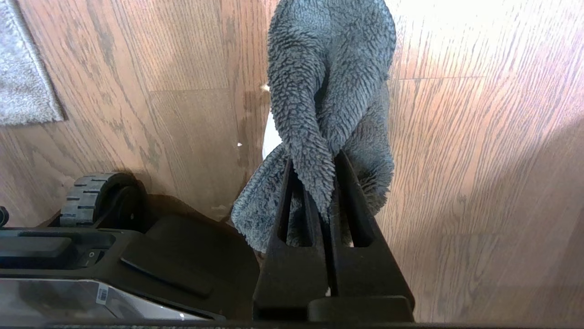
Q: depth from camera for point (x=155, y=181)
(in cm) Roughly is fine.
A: 54 cm
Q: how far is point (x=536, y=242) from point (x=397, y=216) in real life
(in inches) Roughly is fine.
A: 12 in
